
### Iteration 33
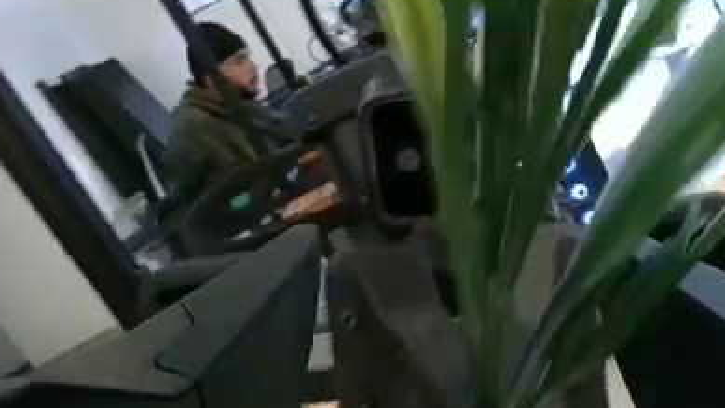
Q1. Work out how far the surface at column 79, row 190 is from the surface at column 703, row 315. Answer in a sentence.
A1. The surface at column 79, row 190 and the surface at column 703, row 315 are 22.7 in apart.


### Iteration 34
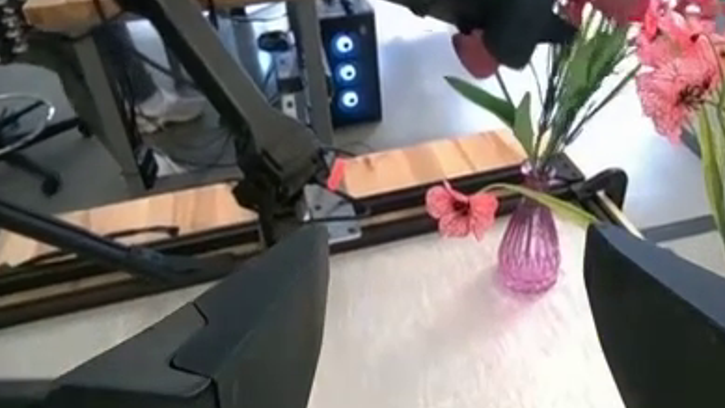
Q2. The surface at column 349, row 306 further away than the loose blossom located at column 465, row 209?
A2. yes

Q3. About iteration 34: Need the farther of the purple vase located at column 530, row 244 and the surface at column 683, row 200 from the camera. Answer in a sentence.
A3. Comparing the surface at column 683, row 200 and the purple vase located at column 530, row 244, the more distant object is the surface at column 683, row 200.

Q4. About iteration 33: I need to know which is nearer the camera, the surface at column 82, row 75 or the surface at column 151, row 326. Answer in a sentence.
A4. Of the surface at column 82, row 75 and the surface at column 151, row 326, the one in front from the camera's view is the surface at column 151, row 326.

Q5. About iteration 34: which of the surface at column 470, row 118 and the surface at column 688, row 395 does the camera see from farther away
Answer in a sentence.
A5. As for the surface at column 470, row 118 and the surface at column 688, row 395, the farther away is the surface at column 470, row 118.

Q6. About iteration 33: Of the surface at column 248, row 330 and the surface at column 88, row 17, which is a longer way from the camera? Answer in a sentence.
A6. Measured from the camera, the farther of the surface at column 248, row 330 and the surface at column 88, row 17 is the surface at column 88, row 17.

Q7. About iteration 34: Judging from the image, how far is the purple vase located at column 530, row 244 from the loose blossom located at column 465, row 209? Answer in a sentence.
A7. The purple vase located at column 530, row 244 and the loose blossom located at column 465, row 209 are 15.2 in apart.

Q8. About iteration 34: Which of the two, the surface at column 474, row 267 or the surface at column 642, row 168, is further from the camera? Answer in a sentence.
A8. Measured from the camera, the farther of the surface at column 474, row 267 and the surface at column 642, row 168 is the surface at column 642, row 168.

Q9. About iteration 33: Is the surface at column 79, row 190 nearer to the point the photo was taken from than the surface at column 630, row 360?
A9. no

